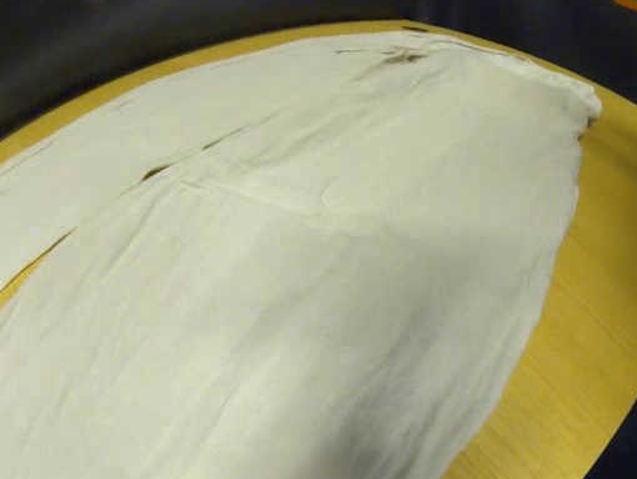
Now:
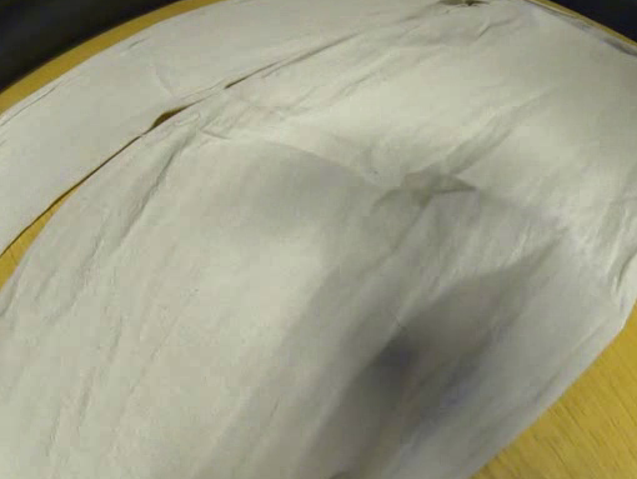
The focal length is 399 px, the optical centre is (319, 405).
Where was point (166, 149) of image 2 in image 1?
[150, 198]
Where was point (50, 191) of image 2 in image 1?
[49, 232]
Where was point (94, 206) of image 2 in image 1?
[87, 244]
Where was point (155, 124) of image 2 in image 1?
[143, 179]
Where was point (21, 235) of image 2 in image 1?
[22, 267]
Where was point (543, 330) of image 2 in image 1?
[460, 326]
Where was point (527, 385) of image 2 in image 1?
[451, 372]
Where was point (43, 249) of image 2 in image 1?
[41, 278]
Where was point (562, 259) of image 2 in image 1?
[473, 269]
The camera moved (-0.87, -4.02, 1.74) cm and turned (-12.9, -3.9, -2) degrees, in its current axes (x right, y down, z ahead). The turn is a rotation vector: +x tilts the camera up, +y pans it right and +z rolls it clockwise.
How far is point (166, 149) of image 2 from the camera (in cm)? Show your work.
Same point in image 1: (150, 198)
Lens distortion: too large to triangulate
Depth ≈ 14.3 cm
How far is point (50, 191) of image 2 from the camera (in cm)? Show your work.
Same point in image 1: (49, 232)
Lens distortion: too large to triangulate
Depth ≈ 15.0 cm
